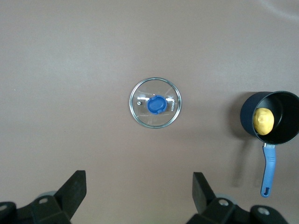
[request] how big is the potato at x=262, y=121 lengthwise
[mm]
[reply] 87
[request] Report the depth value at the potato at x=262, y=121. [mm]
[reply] 562
